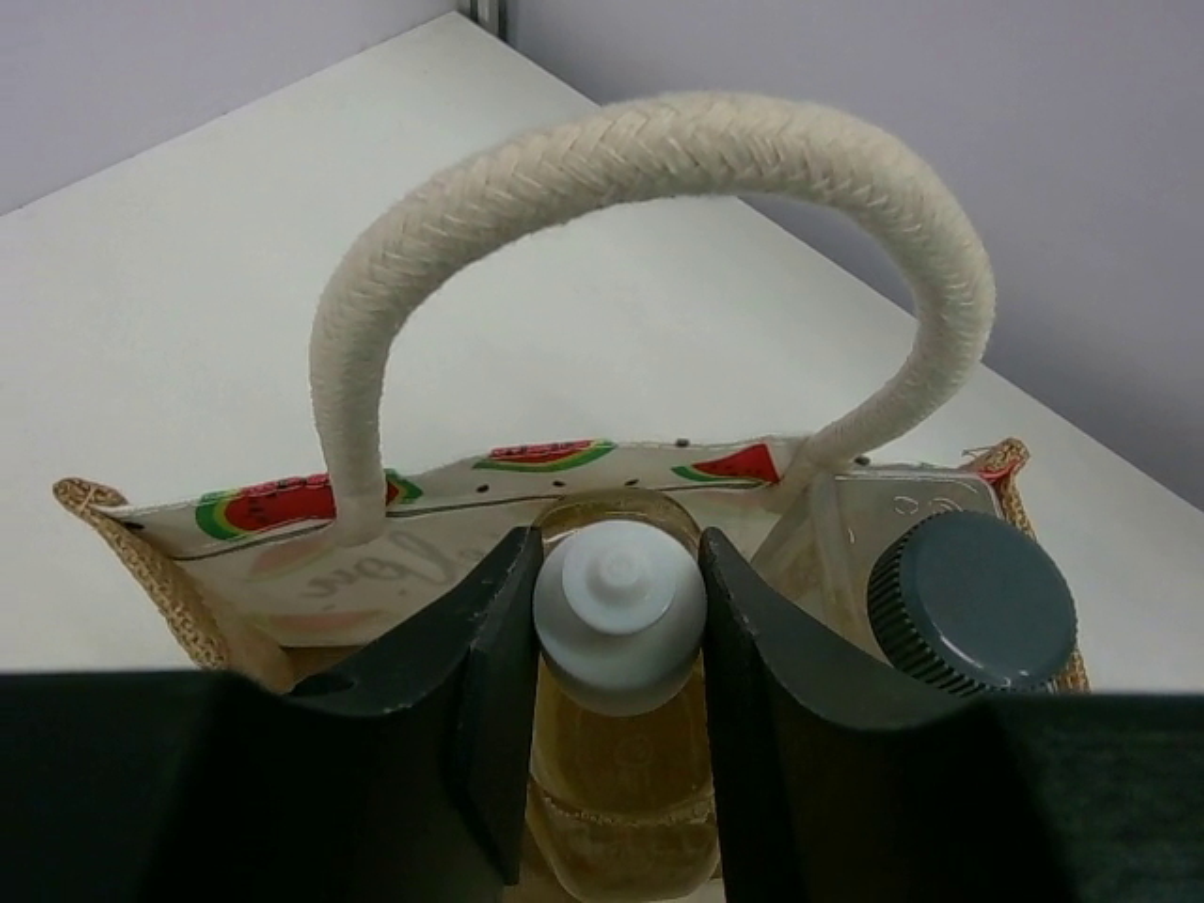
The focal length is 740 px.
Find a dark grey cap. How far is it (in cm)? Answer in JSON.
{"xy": [971, 606], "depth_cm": 12.7}
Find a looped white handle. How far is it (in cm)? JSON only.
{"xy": [674, 145], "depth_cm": 7.2}
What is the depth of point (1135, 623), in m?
0.334
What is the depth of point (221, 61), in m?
0.412
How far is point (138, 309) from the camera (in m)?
0.358
